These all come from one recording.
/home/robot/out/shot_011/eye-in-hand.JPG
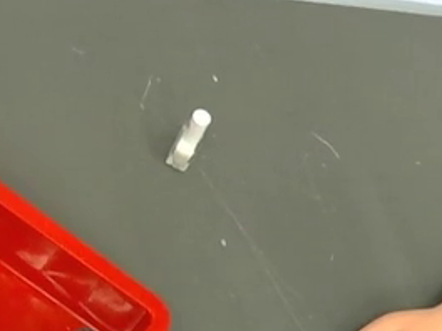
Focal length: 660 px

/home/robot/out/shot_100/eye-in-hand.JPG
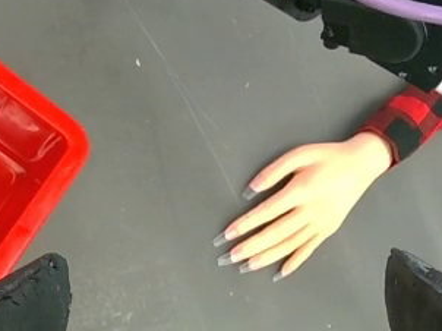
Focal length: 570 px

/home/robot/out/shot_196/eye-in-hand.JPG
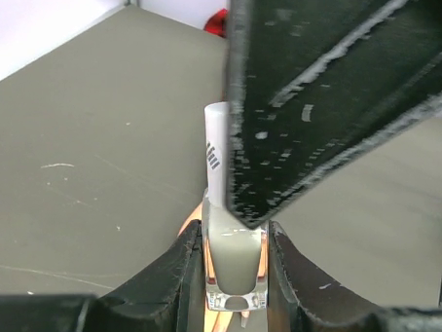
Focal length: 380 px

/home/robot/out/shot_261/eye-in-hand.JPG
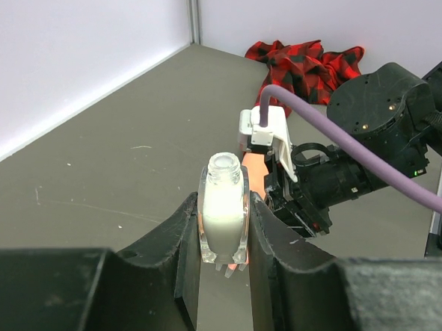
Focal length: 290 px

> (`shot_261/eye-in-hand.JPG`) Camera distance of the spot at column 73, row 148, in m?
0.578 meters.
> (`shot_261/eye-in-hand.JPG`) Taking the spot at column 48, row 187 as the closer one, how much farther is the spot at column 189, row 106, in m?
0.162 meters.
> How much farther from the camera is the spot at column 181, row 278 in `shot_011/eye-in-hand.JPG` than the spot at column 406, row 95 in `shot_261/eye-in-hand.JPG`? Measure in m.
0.360 meters.
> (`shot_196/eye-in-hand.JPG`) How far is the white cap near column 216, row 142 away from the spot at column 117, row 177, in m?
0.424 meters.
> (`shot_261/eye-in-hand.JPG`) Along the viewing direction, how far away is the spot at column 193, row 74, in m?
0.773 meters.
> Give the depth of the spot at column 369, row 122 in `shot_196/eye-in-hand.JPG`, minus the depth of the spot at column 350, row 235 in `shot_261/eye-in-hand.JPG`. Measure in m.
-0.349 meters.
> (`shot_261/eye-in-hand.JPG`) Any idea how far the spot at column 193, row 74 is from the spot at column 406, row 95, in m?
0.634 meters.
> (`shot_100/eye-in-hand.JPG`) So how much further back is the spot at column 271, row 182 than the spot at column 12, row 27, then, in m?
0.074 meters.
